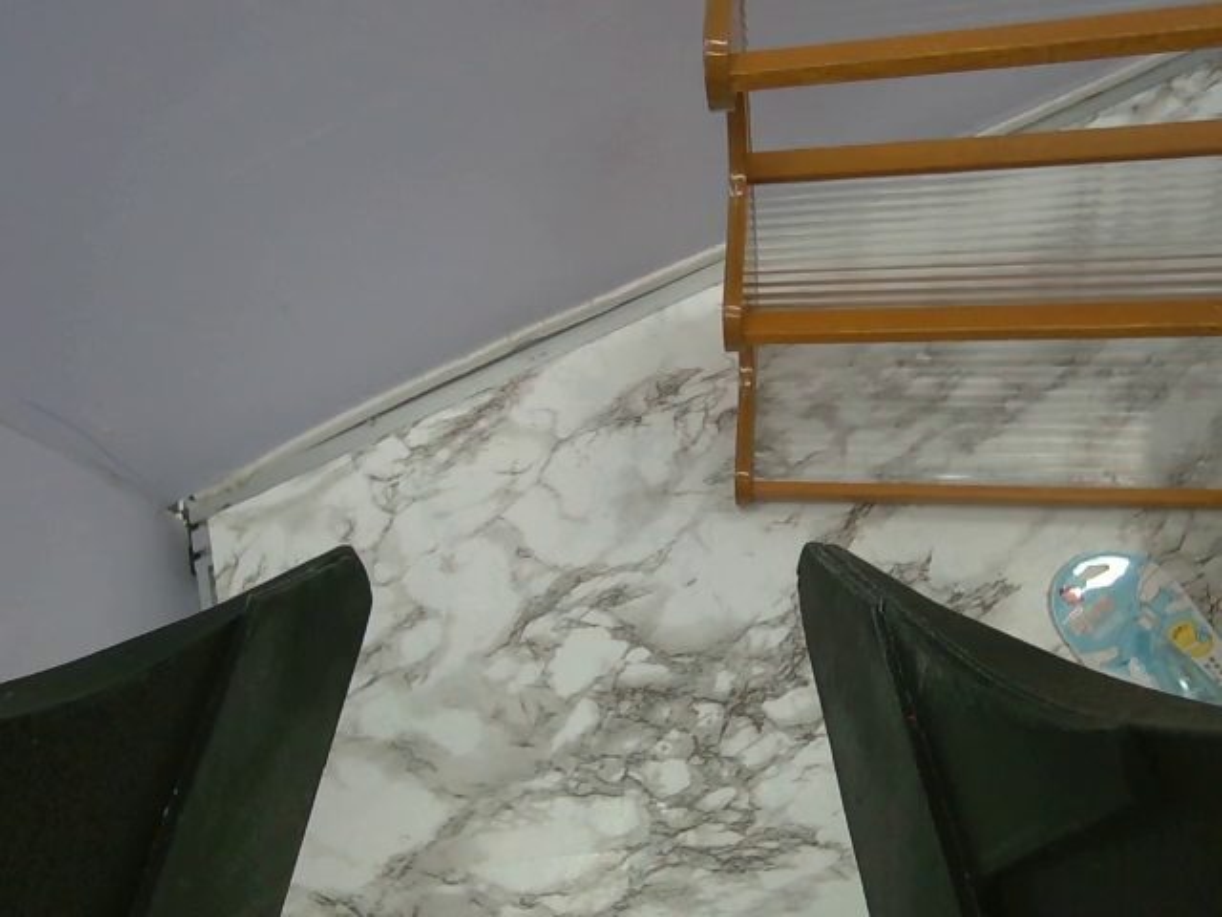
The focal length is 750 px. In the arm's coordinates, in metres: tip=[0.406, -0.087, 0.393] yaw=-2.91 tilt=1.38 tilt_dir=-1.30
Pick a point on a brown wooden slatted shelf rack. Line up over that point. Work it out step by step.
Brown wooden slatted shelf rack: pixel (892, 310)
Spot straight below the gripper: (719, 779)
Error right in the image ≈ 0.124 m
Error up in the image ≈ 0.219 m
Image right, in the arm's axes = (cos(yaw), sin(yaw)) = (cos(-2.91), sin(-2.91)) = (-0.973, -0.230)
Image up, in the arm's axes = (-sin(yaw), cos(yaw)) = (0.230, -0.973)
Move = error right · image right + error up · image up = 0.124 · (-0.973, -0.230) + 0.219 · (0.230, -0.973) = (-0.070, -0.242) m
Goal = tip + move = (0.406, -0.087) + (-0.070, -0.242) = (0.336, -0.329) m
Distance to move = √((-0.070)² + (-0.242)²) = 0.252 m
Lined up already (within 0.02 m)? 0.252 ≥ 0.02, so no
